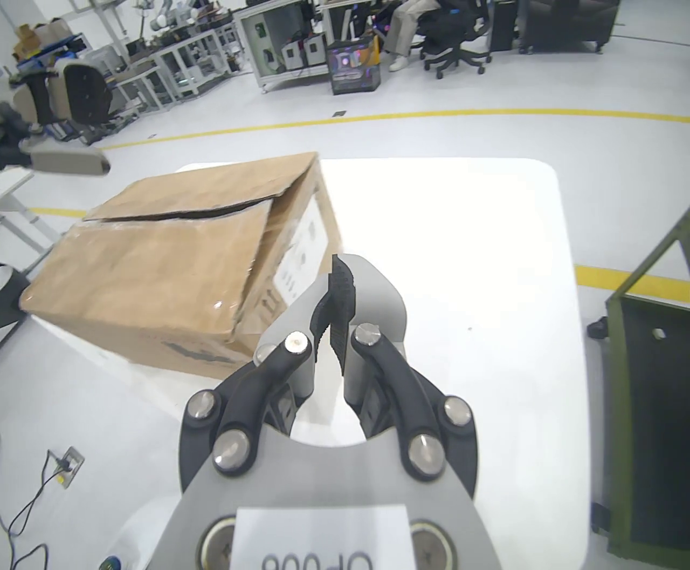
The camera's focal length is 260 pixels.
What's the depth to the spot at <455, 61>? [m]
2.525 m from the camera.
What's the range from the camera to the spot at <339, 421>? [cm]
Somewhere near 27.5 cm.
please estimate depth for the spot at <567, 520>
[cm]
Around 18.1 cm.
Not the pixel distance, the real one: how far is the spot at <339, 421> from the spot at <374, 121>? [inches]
Roughly 90.7 in.
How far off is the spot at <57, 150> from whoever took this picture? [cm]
Roughly 17.1 cm from the viewpoint.
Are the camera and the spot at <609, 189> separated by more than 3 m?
no
